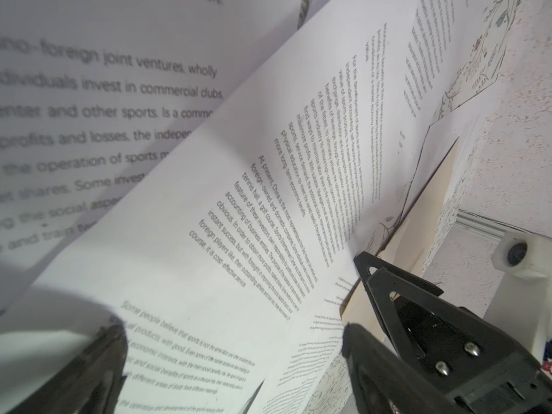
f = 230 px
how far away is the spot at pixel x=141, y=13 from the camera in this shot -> 5 centimeters
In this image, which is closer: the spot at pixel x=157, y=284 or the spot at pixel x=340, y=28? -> the spot at pixel x=157, y=284
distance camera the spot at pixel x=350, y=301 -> 30 centimeters
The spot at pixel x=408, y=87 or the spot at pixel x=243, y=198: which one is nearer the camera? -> the spot at pixel x=243, y=198
